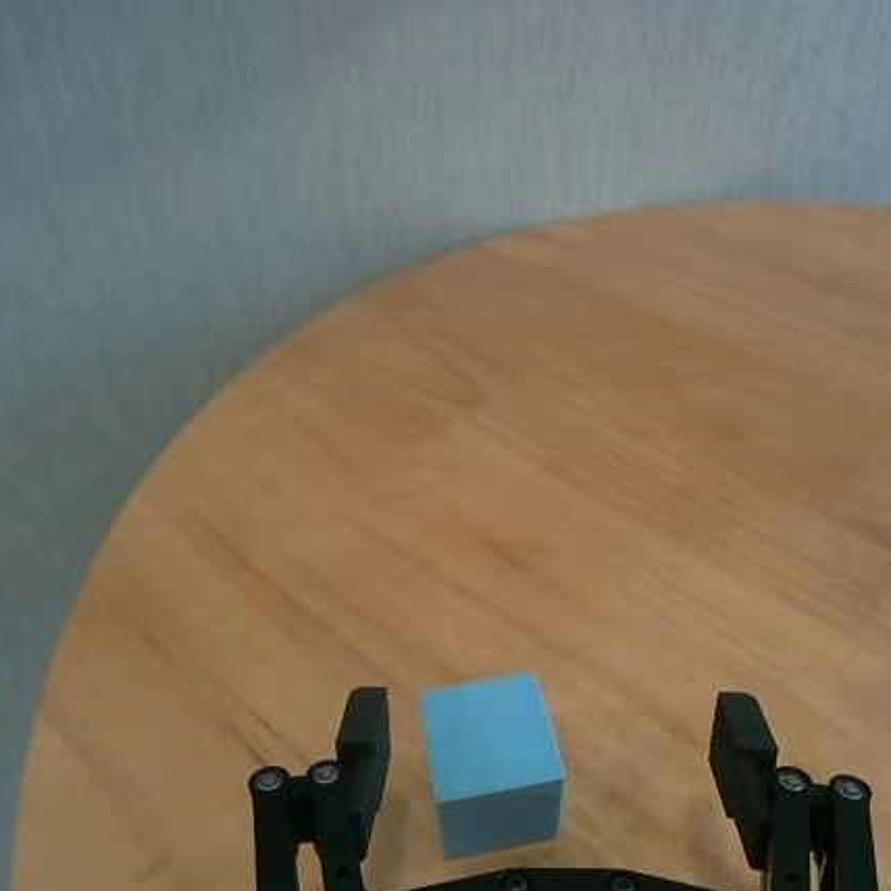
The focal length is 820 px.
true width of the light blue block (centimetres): 3.0
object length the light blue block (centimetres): 4.2
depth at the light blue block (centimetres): 18.9
